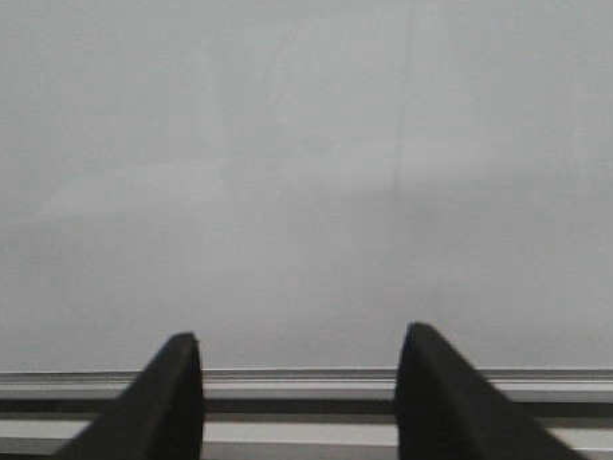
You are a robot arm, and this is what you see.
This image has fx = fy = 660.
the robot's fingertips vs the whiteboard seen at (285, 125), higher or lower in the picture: lower
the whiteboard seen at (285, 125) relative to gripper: left by 0.2 inches, up by 0.0 inches, forward by 7.0 inches
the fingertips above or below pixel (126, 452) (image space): above
